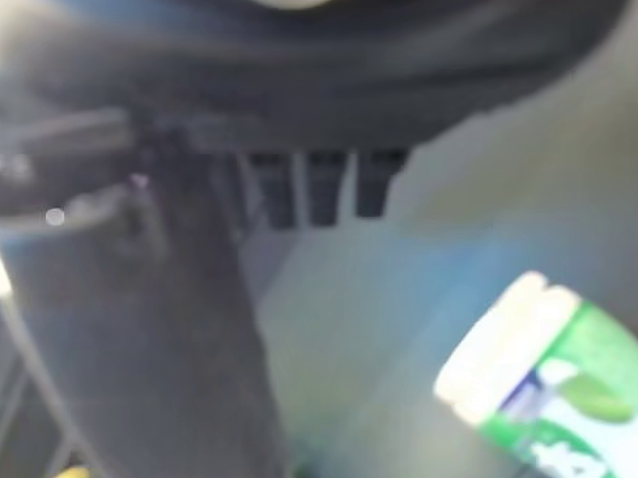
What's the camera depth reading for the spot at pixel (x=242, y=425)?
A: 4.8 centimetres
B: 7.2 centimetres
Answer:
B
What's the camera depth reading for the spot at pixel (x=200, y=204)?
A: 6.0 centimetres
B: 3.5 centimetres
Answer:
A
What's the camera depth reading for the spot at pixel (x=225, y=321)?
A: 22.7 centimetres
B: 42.5 centimetres
C: 6.5 centimetres
D: 12.1 centimetres
Answer:
C
What's the camera depth reading for the spot at pixel (x=190, y=474)?
A: 7.0 centimetres
B: 19.6 centimetres
C: 11.7 centimetres
Answer:
A
What's the camera depth reading for the spot at pixel (x=26, y=229)?
A: 2.7 centimetres
B: 4.5 centimetres
Answer:
B
What's the camera depth reading for the spot at pixel (x=195, y=290)?
A: 9.7 centimetres
B: 16.1 centimetres
C: 26.5 centimetres
D: 5.9 centimetres
Answer:
D
distance camera the spot at pixel (x=272, y=447)
A: 8.2 centimetres
B: 3.9 centimetres
Answer:
A
